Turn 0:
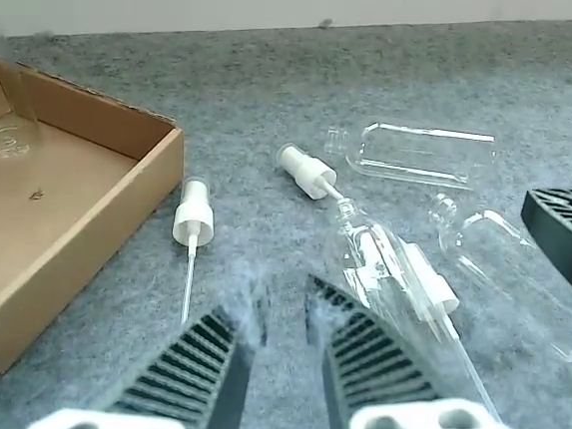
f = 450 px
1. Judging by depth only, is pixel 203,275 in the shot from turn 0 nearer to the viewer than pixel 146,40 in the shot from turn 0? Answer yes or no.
yes
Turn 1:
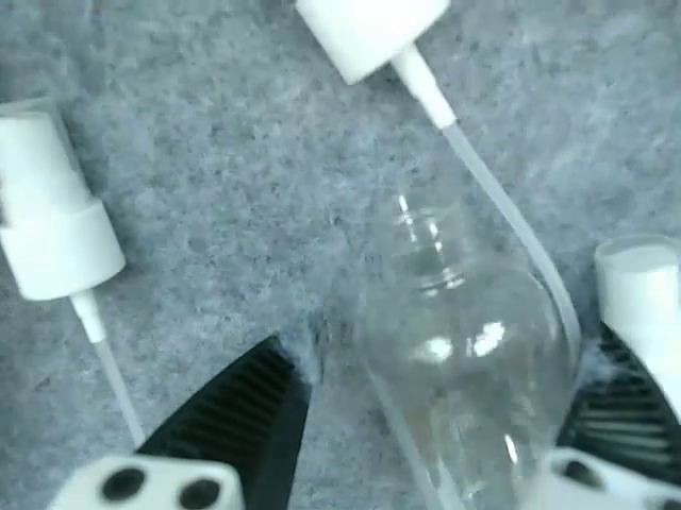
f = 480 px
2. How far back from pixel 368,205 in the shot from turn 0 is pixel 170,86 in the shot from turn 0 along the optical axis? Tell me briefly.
About 6.6 cm.
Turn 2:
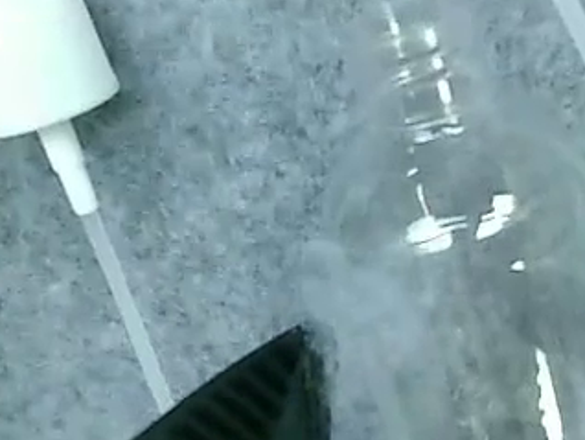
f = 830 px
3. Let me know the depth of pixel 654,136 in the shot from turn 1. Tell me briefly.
Estimated at 10.3 cm.
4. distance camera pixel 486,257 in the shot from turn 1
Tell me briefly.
11.8 cm or so.
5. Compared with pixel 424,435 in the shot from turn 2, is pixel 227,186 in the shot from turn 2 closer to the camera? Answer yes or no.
yes
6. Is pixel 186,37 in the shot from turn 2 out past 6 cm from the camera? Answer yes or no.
yes
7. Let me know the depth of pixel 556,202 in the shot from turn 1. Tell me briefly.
Roughly 11.1 cm from the viewpoint.
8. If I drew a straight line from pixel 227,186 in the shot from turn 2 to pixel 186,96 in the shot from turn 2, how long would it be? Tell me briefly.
Somewhere around 1.8 cm.
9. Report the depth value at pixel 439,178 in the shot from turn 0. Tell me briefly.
Depth: 33.0 cm.
